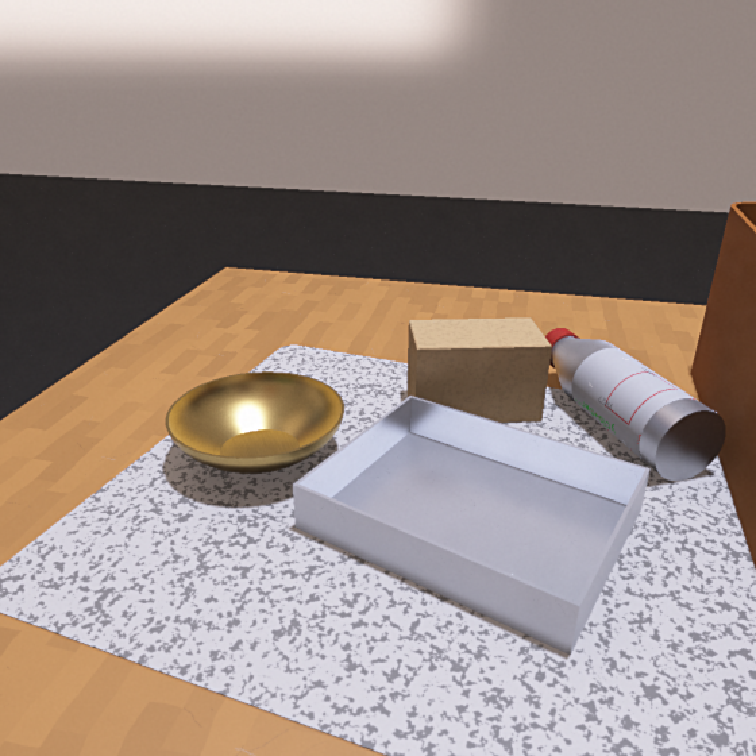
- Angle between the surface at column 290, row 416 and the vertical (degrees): 54
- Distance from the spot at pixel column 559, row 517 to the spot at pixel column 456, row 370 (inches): 5
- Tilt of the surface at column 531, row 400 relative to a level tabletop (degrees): 90
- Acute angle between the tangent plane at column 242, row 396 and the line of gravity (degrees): 42
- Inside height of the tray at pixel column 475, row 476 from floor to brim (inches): 1
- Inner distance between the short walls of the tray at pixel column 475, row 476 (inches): 6
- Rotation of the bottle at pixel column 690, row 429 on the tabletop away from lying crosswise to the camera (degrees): 73
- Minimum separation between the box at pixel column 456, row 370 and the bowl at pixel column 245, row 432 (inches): 2
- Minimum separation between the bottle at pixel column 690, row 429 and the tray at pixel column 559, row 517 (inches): 1
